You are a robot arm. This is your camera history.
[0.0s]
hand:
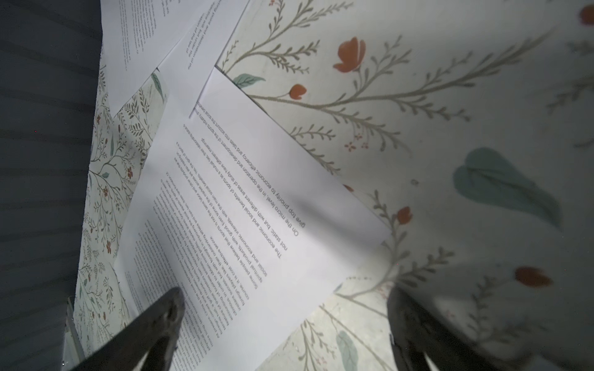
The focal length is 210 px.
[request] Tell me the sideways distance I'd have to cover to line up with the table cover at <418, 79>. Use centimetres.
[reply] The off-center distance of the table cover at <418, 79> from the gripper centerline is 5.7 cm right.
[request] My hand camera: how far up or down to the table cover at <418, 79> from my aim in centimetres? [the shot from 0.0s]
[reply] Viewed through the wrist-mounted camera, the table cover at <418, 79> is displaced vertically from the gripper's boresight by 8.4 cm up.
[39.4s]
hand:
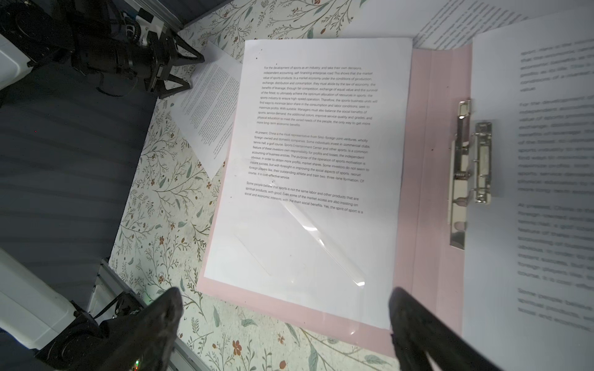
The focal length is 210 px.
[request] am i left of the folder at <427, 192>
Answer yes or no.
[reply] Yes.
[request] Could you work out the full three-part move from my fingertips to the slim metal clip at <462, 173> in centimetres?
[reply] The end effector reaches the slim metal clip at <462, 173> with its fingertips after moving 16.9 cm right, 0.5 cm up and 11.5 cm forward.
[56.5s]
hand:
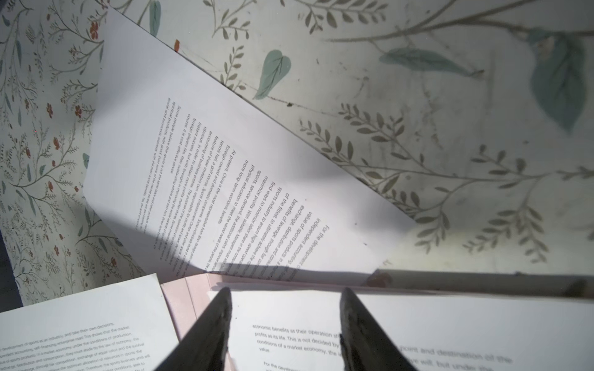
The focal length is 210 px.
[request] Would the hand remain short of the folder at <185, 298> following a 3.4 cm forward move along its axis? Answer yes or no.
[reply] Yes.
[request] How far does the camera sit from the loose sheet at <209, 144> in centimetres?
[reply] From the viewpoint of this photo, the loose sheet at <209, 144> is 16.3 cm away.
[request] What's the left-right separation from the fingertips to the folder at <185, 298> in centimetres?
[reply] Seen from the wrist camera, the folder at <185, 298> is offset from the fingertips by 9.1 cm left.
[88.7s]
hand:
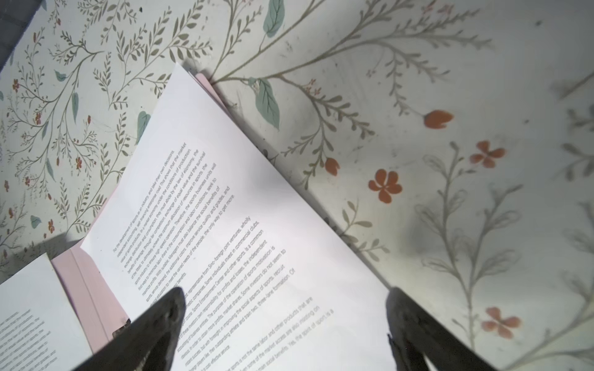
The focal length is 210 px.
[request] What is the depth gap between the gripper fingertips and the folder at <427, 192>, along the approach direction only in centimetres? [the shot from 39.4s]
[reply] Along the tool axis, the folder at <427, 192> sits beyond the tool tip by 12.3 cm.
